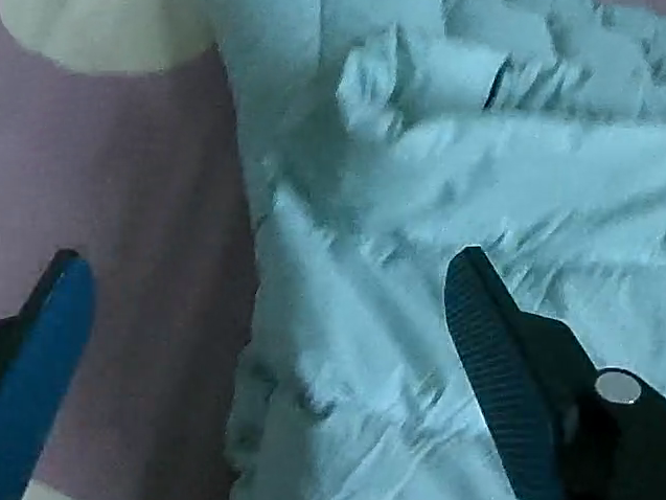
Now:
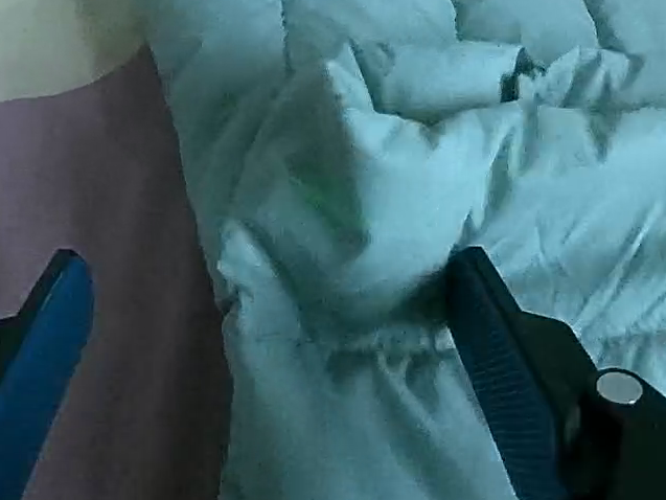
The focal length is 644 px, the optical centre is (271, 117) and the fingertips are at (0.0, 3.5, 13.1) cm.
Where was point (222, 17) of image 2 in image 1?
[275, 26]
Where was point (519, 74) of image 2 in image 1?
[502, 73]
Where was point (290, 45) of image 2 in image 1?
[324, 48]
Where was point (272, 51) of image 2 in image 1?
[311, 52]
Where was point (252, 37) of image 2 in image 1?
[297, 41]
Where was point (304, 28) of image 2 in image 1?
[337, 37]
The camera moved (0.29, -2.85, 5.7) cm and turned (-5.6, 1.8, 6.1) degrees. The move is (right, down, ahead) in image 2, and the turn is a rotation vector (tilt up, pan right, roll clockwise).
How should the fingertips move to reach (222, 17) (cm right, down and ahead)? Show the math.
In image 1: (275, 26)
Lens distortion: small
Corrected for the turn = (275, 26) rotated by (5.6, -1.8, -6.1) degrees = (241, -38)
Disparity in y = -38 - 17 = -55 px
Pixels from centre = -38 - 117 = -155 px
Depth = (focal length × move down - pixels from centre × move ahead) / disparity = (644 × (-2.85) - (-155) × 5.7) / (-55) = (-1835.4 - (-883.5)) / (-55) = -951.9 / (-55) = 17.3 cm
Right of the camera = (x - centre x) × depth / focal length = (222 - 271) × 17.3 / 644 = -1.3 cm
Down from the camera = (y - centre y) × depth / focal length = (17 - 117) × 17.3 / 644 = -2.7 cm
From the fingertips = (right, down, depth) - fingertips = (-1.3, -2.7, 17.3) - (0.0, 3.5, 13.1) = (-1.3, -6.2, 4.2) cm
Would the fingertips close on that exact spot? no
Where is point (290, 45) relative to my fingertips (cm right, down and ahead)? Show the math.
In image 1: (324, 48)
Lens distortion: small
Corrected for the turn = (324, 48) rotated by (5.6, -1.8, -6.1) degrees = (293, -21)
Disparity in y = -21 - 45 = -66 px
Pixels from centre = -21 - 117 = -138 px
Depth = (focal length × move down - pixels from centre × move ahead) / disparity = (644 × (-2.85) - (-138) × 5.7) / (-66) = (-1835.4 - (-786.6)) / (-66) = -1048.8 / (-66) = 15.9 cm
Right of the camera = (x - centre x) × depth / focal length = (290 - 271) × 15.9 / 644 = 0.5 cm
Down from the camera = (y - centre y) × depth / focal length = (45 - 117) × 15.9 / 644 = -1.8 cm
From the fingertips = (right, down, depth) - fingertips = (0.5, -1.8, 15.9) - (0.0, 3.5, 13.1) = (0.5, -5.3, 2.8) cm
Would the fingertips close on that exact spot? no
